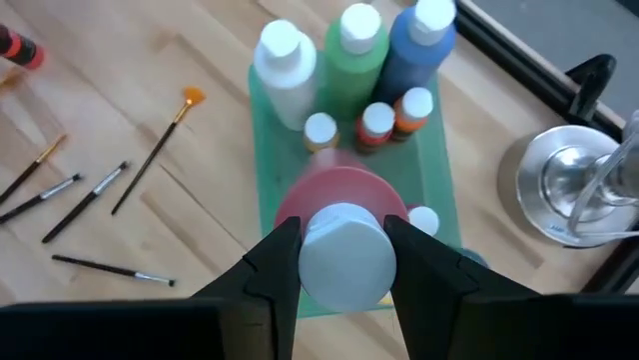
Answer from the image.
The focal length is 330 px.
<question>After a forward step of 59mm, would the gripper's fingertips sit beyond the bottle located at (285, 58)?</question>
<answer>No</answer>
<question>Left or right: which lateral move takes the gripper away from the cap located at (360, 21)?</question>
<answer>Left</answer>
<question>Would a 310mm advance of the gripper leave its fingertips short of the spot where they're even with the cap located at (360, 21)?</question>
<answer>No</answer>
